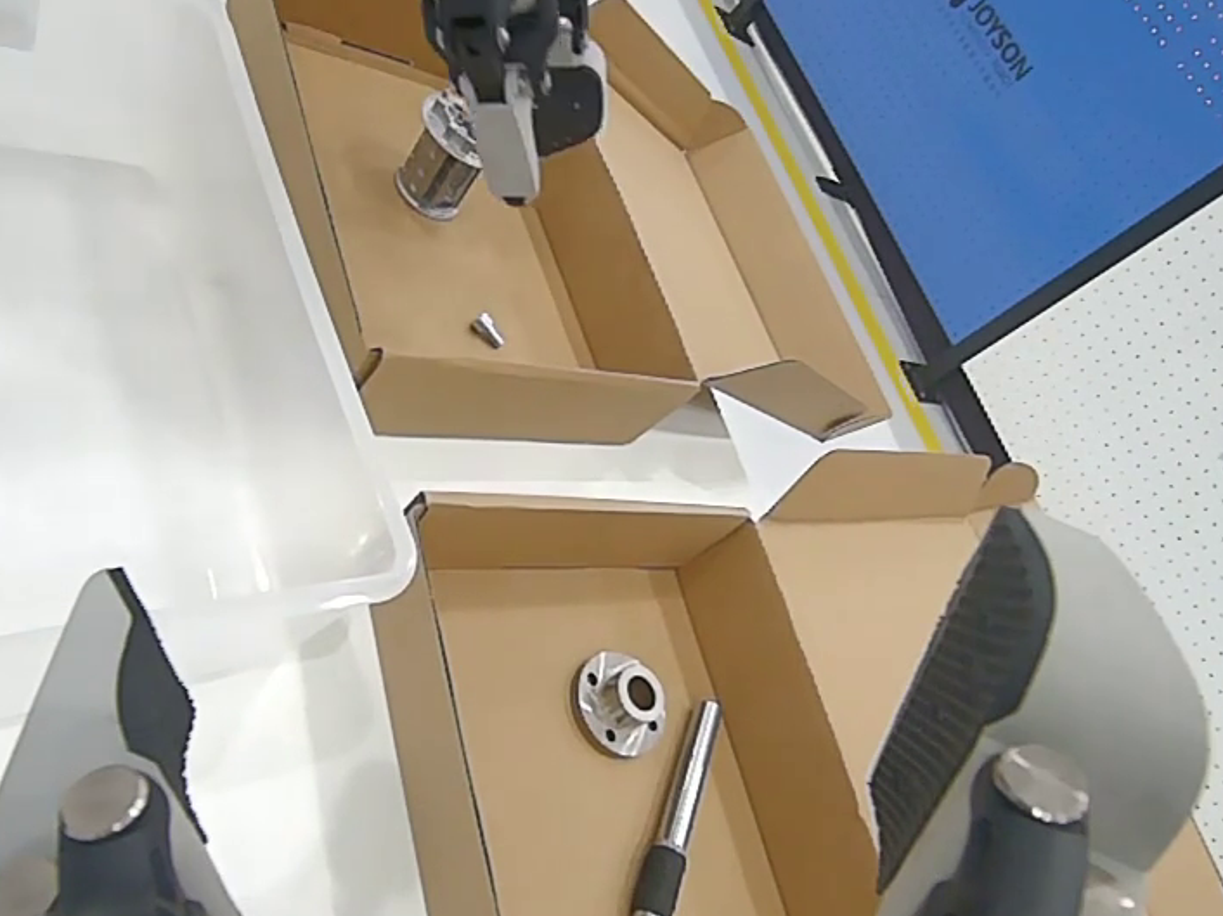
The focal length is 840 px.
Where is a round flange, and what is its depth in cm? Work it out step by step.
Location: (619, 696)
Edges: (620, 653), (620, 755)
Size in pixels = 755 - 653 = 102 px
Physical size ≈ 4.9 cm
Distance = focal length · physical size / size in pixels = 840 · 4.9 / 102 = 40.4 cm
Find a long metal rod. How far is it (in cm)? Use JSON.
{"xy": [664, 863], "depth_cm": 37.6}
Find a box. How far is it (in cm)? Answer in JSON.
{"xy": [641, 258], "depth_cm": 53.6}
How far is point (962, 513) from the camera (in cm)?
55.2
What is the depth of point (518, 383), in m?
0.452
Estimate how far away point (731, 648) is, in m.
0.455
